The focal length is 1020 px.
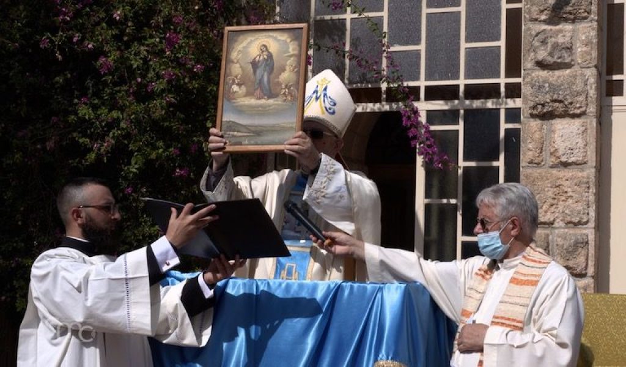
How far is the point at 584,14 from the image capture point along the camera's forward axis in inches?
247

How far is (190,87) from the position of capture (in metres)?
6.61

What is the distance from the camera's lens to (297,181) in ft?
16.8

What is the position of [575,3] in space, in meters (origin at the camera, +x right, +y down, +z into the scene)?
(1.62, -1.11, 6.30)

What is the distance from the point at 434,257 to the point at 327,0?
197 cm

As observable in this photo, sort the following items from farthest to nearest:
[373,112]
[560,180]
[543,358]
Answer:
1. [373,112]
2. [560,180]
3. [543,358]

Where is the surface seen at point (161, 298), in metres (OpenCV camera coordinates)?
(-0.66, 0.50, 4.46)

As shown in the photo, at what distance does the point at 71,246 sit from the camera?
4.41 meters

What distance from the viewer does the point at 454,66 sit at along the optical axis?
6.91 metres

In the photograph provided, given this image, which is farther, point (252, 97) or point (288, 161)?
point (288, 161)

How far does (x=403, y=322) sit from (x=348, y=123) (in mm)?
1422

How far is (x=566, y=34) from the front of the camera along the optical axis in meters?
6.34

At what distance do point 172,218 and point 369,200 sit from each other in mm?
1156

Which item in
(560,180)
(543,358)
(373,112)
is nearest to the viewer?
(543,358)

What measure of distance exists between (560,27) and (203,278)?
124 inches

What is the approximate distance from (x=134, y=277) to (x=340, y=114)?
4.92ft

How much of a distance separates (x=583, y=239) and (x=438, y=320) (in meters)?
1.91

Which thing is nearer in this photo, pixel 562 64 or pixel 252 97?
pixel 252 97

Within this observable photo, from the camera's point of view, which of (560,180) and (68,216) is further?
(560,180)

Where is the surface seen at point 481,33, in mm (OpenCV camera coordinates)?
(1133, -1005, 6875)

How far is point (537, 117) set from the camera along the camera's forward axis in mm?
6371

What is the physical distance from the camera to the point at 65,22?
667 centimetres

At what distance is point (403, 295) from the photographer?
165 inches
